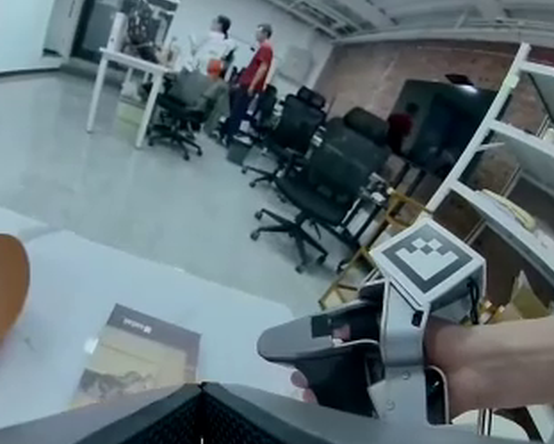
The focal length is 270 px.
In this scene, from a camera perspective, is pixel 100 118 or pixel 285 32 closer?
pixel 100 118

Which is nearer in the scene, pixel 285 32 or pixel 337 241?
pixel 337 241

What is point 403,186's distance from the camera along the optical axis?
2.380 meters

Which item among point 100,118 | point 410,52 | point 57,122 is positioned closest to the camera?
point 57,122

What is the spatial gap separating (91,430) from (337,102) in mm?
4920

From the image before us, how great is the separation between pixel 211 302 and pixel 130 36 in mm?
2459

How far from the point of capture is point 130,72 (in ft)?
9.165

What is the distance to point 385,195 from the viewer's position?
2405 mm

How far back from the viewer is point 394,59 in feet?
11.334

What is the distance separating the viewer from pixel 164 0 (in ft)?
13.709

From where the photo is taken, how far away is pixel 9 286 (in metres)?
0.259

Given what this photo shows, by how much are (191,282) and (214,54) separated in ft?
8.897

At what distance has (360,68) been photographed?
409.9 cm

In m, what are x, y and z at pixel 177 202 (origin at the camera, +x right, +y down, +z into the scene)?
(-0.682, -0.146, 1.789)

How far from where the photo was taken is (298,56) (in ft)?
16.804

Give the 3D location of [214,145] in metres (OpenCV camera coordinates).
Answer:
(-0.844, -1.101, 3.717)

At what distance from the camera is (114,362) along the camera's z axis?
29.9cm

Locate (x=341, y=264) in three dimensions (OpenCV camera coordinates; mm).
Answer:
(524, 338, 2223)

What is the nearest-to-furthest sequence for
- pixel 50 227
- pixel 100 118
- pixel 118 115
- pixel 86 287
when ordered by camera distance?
1. pixel 86 287
2. pixel 50 227
3. pixel 100 118
4. pixel 118 115

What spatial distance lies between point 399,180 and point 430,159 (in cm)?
41.0

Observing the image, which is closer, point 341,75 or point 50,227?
point 50,227

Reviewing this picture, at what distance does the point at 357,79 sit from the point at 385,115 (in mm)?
1202

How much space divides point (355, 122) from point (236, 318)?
6.255 ft
